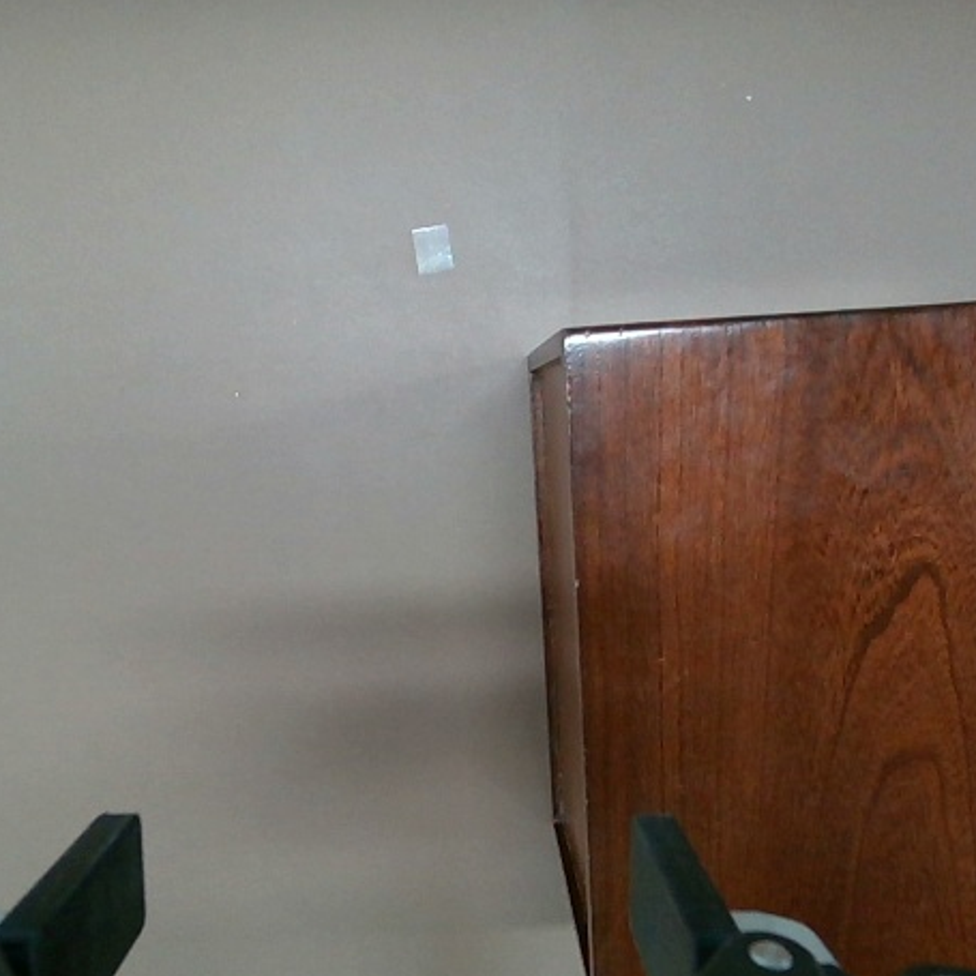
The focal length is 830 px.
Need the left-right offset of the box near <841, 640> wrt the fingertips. Right by 19.2 centimeters
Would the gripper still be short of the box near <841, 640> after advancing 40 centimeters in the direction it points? No
